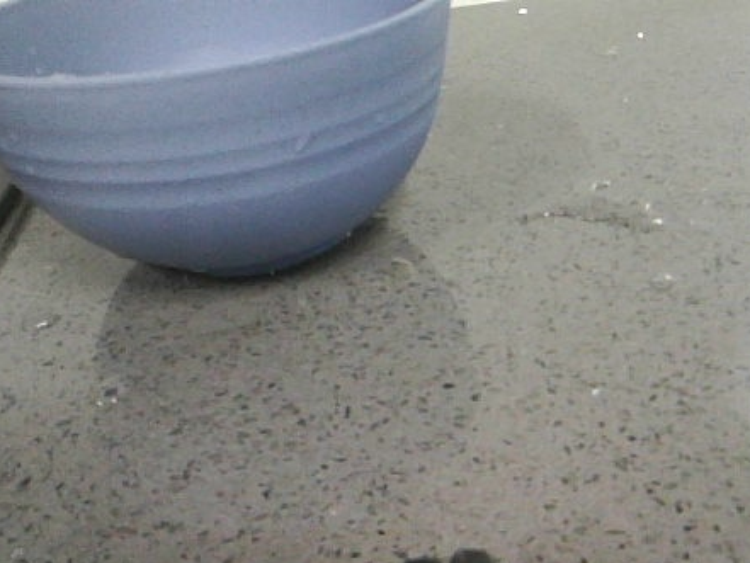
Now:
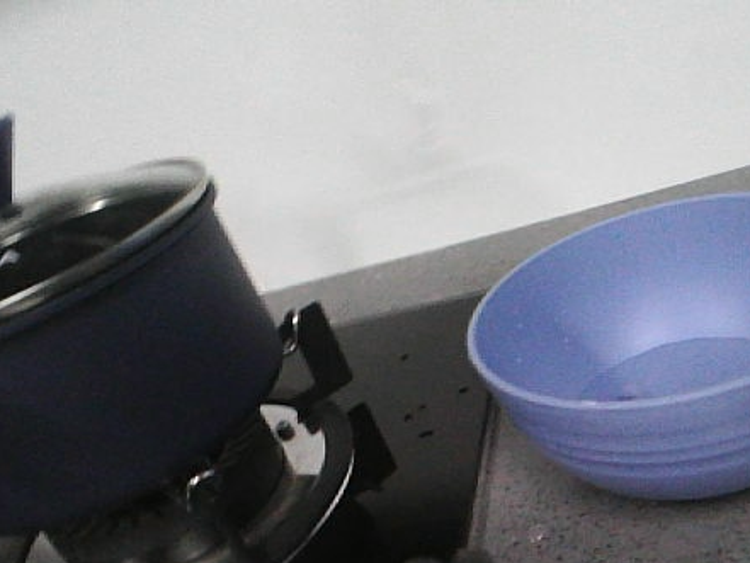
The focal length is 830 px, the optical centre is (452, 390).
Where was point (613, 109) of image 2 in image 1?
out of view
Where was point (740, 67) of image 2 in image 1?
out of view
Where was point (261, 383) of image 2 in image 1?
out of view
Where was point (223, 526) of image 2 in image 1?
out of view
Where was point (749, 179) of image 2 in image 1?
hidden
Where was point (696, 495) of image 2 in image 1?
[227, 249]
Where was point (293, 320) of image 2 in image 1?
out of view
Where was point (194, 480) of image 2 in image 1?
out of view
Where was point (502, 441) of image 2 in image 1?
[22, 238]
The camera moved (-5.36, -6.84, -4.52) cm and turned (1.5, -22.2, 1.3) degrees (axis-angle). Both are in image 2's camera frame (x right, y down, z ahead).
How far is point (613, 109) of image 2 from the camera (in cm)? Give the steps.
Same point in image 1: out of view, so can't triangulate
Estimated depth ≈ 55.2 cm
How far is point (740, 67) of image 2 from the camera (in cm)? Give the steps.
Same point in image 1: out of view, so can't triangulate
Estimated depth ≈ 53.3 cm
